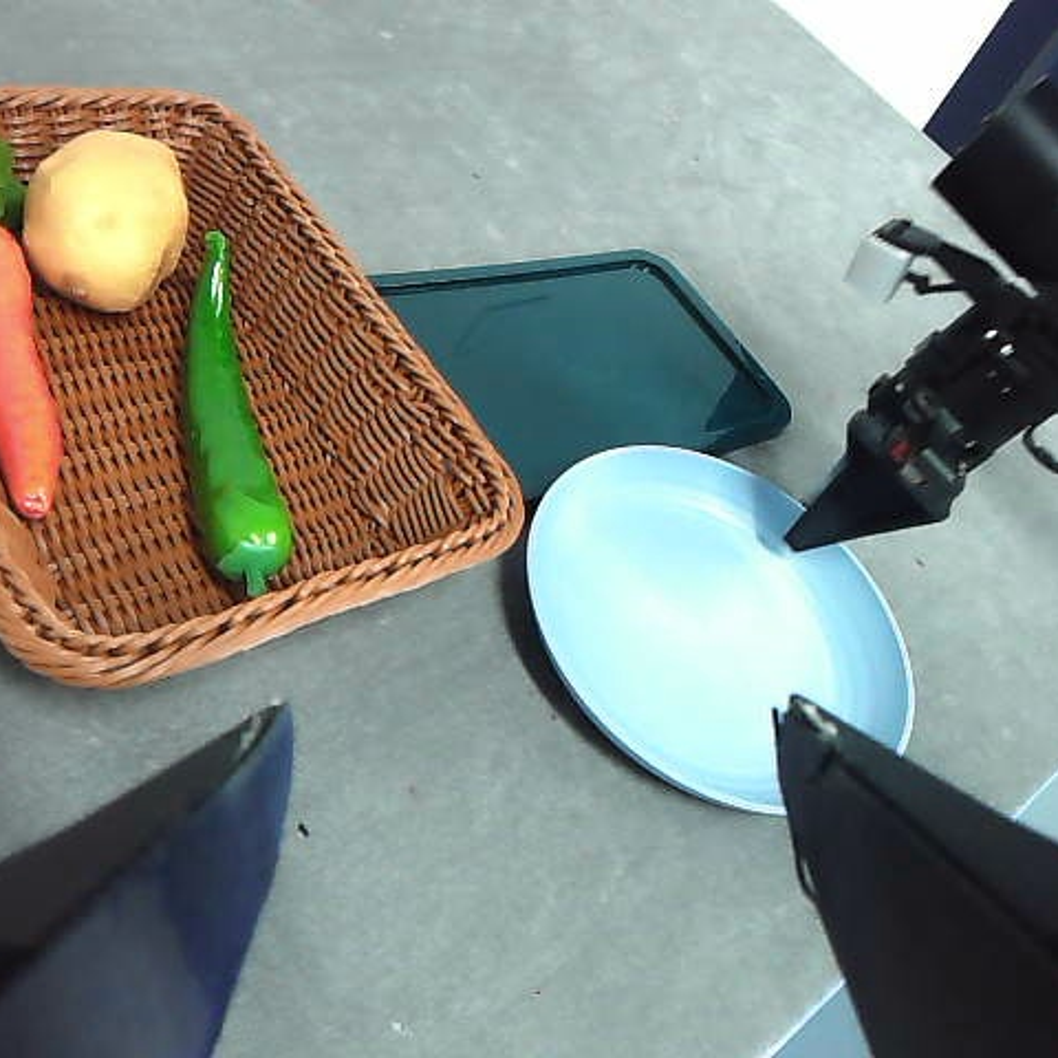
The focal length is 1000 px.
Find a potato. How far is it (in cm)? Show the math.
Location: (106, 214)
Endpoints: (98, 309), (114, 131)
Size in the image = √((114 - 98)² + (309 - 131)²) = 179 px
Actual size ≈ 8.0 cm
Depth = focal length × actual size / size in the image = 1000 × 8.0 / 179 = 44.7 cm
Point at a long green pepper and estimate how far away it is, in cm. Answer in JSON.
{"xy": [230, 422], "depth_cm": 39.7}
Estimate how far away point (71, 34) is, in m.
0.585
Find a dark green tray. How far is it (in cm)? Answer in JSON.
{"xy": [578, 355], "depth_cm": 57.8}
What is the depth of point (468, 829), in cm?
37.3
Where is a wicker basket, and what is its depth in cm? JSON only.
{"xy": [459, 532], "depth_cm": 37.7}
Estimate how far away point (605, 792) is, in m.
0.405
